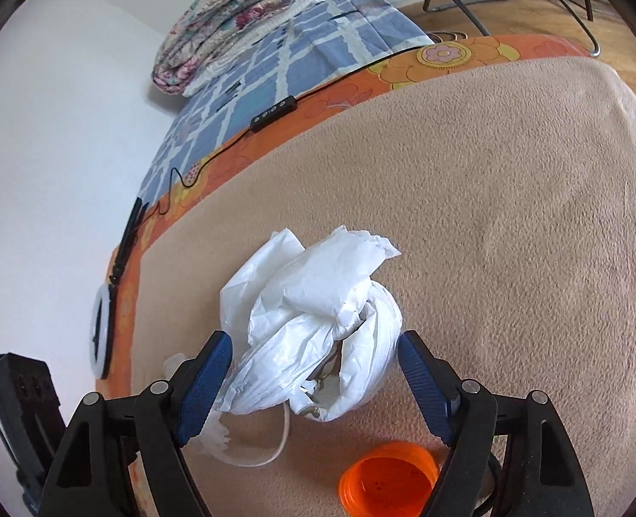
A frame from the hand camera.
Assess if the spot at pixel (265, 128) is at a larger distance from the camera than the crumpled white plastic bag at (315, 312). Yep
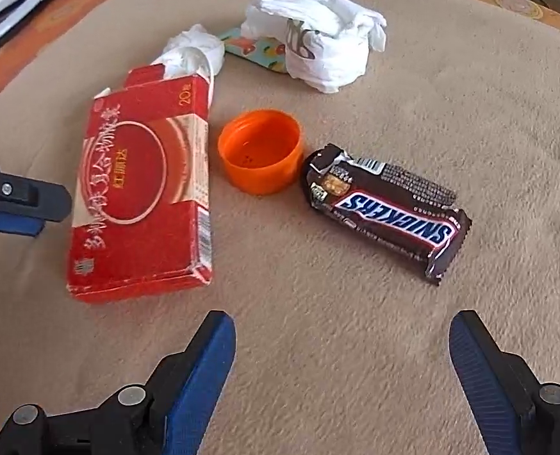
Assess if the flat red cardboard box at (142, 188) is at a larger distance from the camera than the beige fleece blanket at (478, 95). Nope
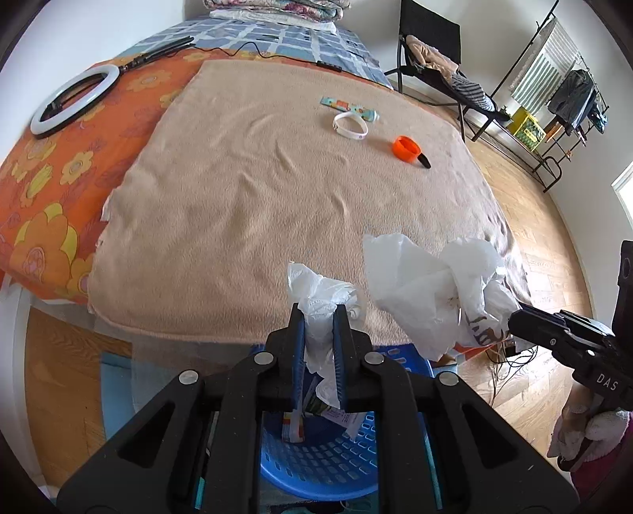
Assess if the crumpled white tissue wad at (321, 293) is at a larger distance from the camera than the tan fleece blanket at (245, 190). Nope
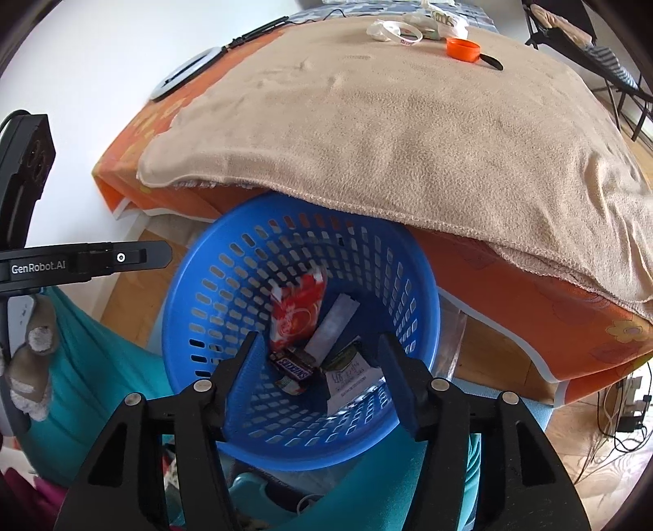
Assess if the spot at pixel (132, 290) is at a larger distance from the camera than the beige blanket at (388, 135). Yep
